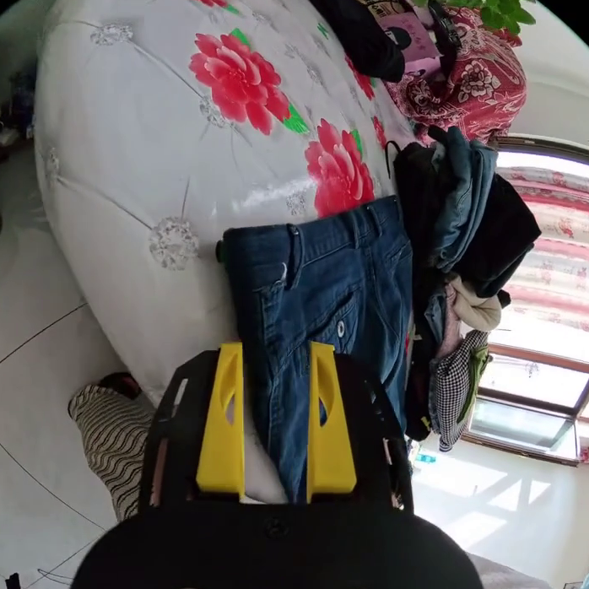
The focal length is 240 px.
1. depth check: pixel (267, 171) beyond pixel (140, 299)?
yes
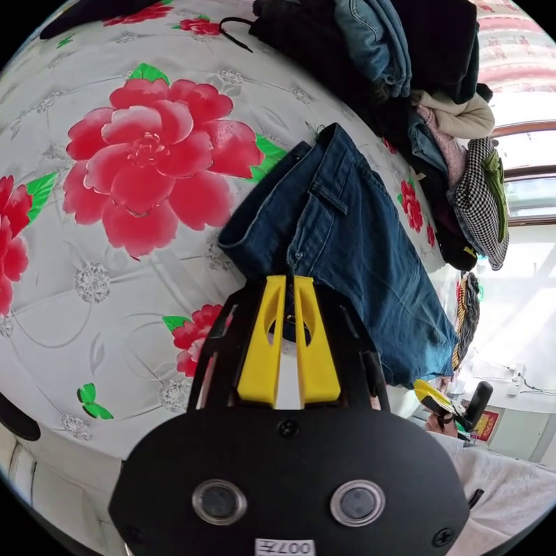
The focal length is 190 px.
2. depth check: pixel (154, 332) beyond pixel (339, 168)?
no
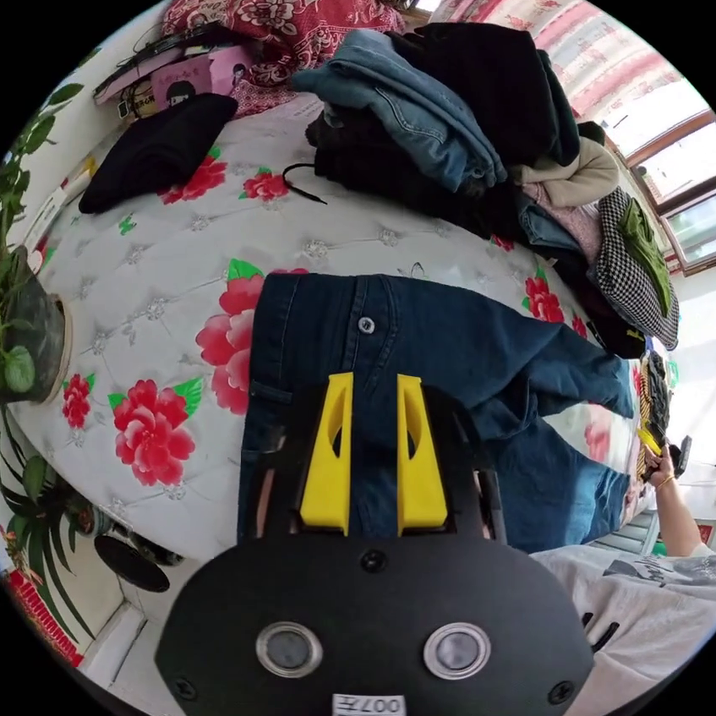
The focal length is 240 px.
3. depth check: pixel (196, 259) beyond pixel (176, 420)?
yes
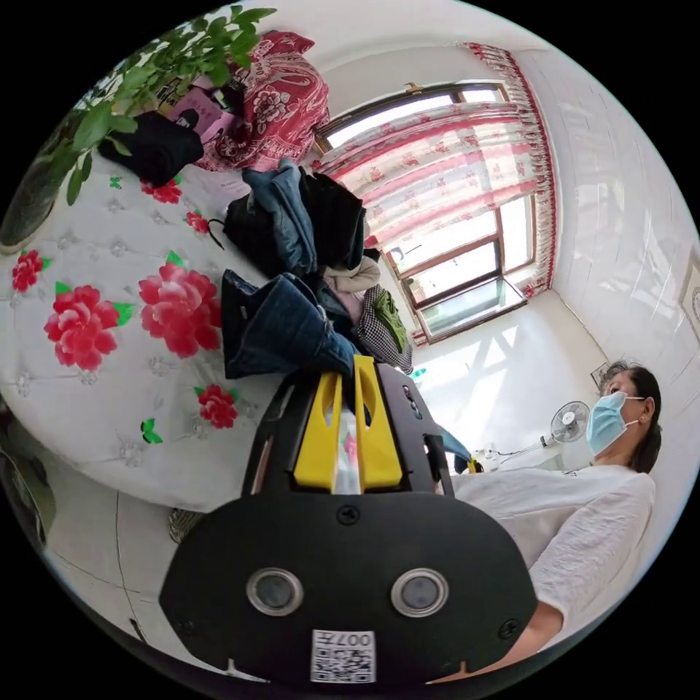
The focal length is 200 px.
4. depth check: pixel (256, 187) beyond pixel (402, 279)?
no
